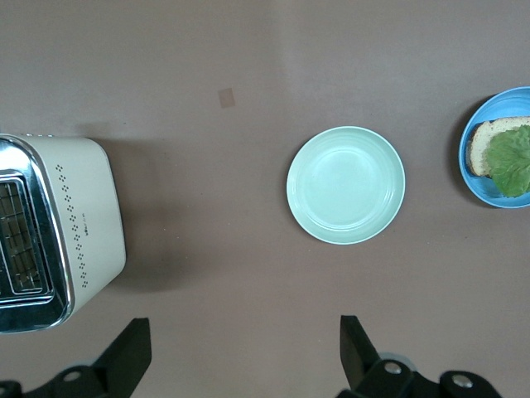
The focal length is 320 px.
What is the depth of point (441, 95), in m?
0.533
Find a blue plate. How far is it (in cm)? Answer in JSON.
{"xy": [512, 103], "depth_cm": 52.9}
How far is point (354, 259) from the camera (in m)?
0.584
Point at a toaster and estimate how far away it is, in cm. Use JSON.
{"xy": [61, 231], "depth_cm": 39.6}
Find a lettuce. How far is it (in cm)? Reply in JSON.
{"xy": [508, 151], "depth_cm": 52.1}
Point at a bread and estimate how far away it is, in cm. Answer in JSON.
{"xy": [486, 130], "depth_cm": 52.9}
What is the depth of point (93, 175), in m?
0.476
